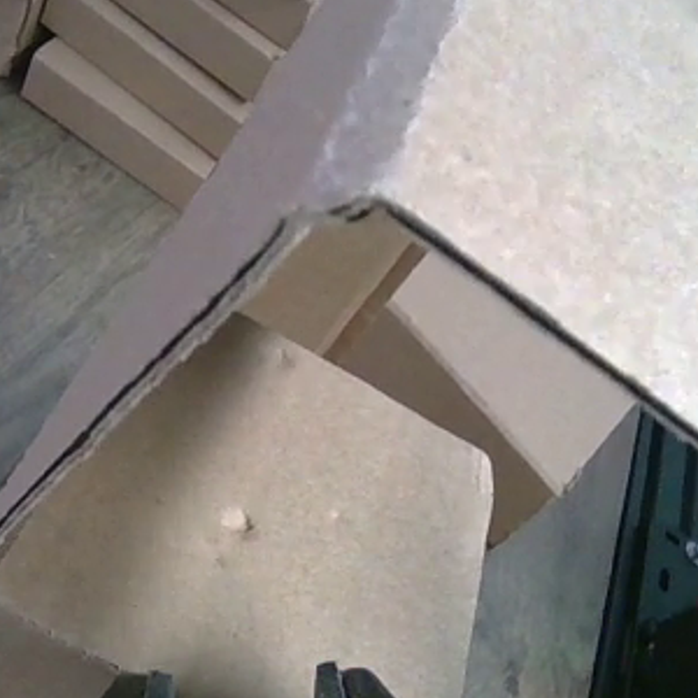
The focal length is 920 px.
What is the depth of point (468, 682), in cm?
44.0
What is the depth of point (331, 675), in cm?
8.9
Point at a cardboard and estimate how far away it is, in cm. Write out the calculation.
Pixel: (175, 89)
Edges: (121, 87), (159, 37)
Size in the image = sqrt((159 - 121)**2 + (87 - 37)**2) = 63 px
Real size ~ 3.5 cm
Depth = focal length * real size / size in the image = 920 * 3.5 / 63 = 51.1 cm
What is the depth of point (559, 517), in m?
0.532
